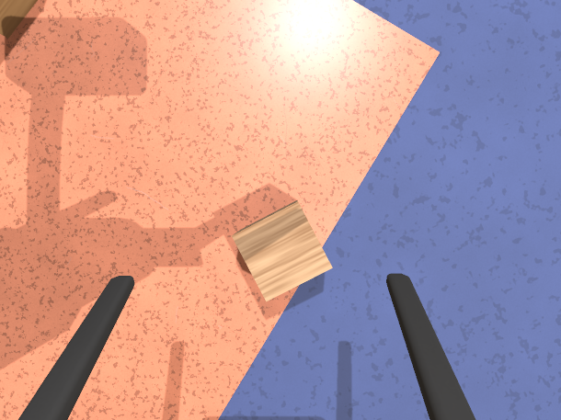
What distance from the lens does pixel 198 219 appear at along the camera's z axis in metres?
0.224

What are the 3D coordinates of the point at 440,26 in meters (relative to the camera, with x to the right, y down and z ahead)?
(0.085, -0.098, 0.217)

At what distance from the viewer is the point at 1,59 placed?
22.3cm

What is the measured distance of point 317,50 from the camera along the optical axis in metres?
0.218

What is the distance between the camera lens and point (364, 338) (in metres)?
0.225

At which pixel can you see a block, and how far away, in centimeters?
(281, 251), 18.8 centimeters

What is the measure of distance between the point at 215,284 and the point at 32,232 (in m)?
0.105

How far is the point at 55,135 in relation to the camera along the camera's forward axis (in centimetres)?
22.4

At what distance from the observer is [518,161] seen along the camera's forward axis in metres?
0.219

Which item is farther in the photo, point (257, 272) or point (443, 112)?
point (443, 112)

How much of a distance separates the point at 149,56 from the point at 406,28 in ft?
0.453

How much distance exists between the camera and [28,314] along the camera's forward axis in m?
0.229

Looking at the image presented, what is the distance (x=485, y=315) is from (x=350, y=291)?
7.4cm

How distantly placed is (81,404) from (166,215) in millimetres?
118

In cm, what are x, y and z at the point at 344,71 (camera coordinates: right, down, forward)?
(3.4, -7.4, 21.8)

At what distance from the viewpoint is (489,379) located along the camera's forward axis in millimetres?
224

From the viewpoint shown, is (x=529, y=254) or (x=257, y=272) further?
(x=529, y=254)
